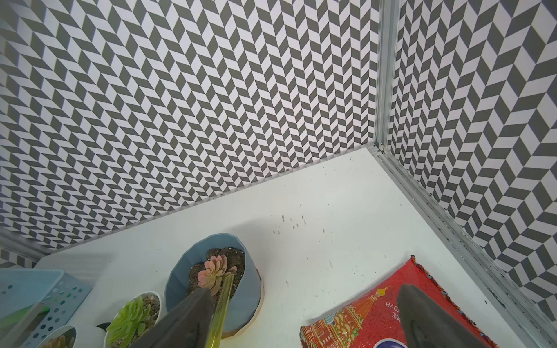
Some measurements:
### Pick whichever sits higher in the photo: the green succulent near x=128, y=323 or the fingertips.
the fingertips

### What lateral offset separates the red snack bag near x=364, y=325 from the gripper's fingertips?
right by 107 mm

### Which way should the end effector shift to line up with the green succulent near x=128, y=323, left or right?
left

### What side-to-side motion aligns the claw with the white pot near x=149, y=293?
left by 254 mm

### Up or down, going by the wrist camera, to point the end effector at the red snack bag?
down

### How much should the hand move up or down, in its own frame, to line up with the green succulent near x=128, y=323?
down by 235 mm

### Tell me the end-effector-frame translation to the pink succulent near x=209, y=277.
left by 132 mm; down by 180 mm; forward by 151 mm

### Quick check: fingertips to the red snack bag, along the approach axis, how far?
around 107 mm

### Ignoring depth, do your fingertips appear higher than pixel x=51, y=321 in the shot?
yes

